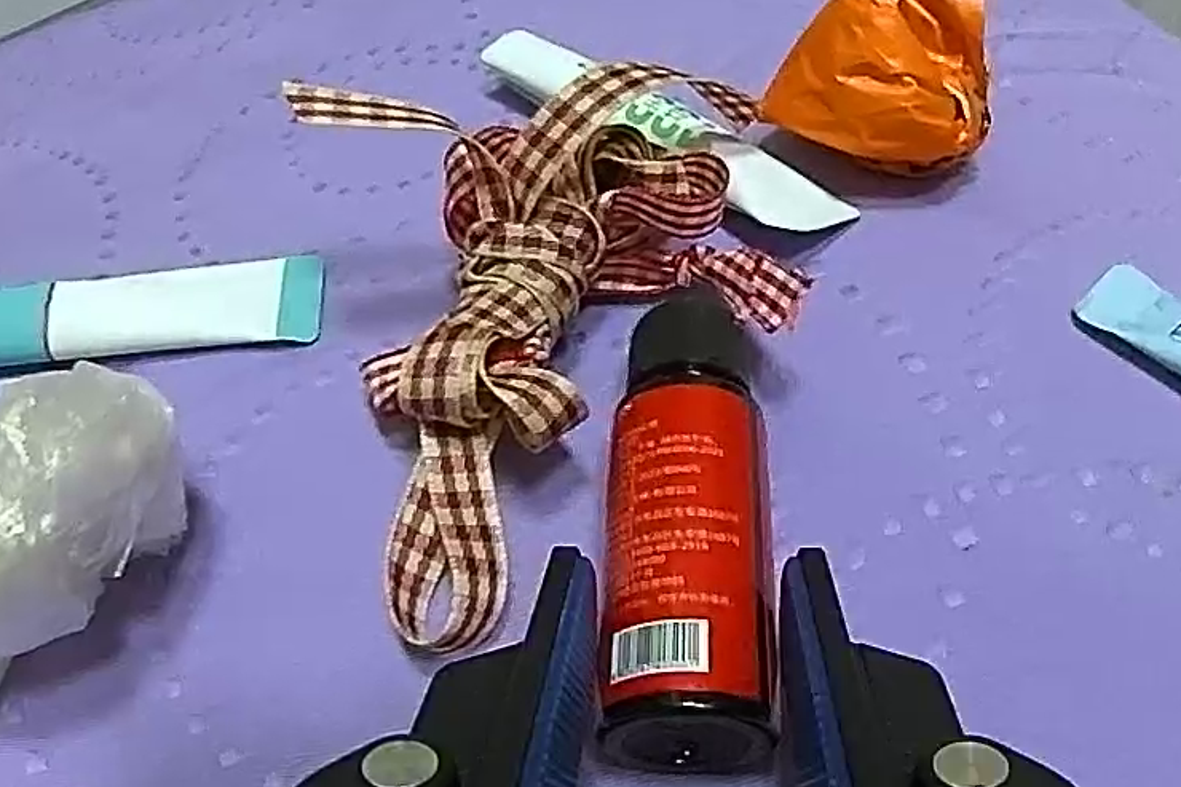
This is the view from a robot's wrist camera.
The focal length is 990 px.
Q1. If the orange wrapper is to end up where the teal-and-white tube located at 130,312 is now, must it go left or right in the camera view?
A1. left

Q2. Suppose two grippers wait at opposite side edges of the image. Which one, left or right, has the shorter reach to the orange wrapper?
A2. right

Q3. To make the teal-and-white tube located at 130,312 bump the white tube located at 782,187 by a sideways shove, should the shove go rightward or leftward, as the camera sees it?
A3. rightward

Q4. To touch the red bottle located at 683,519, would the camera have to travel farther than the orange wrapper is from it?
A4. no

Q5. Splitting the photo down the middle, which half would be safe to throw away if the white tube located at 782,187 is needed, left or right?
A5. left

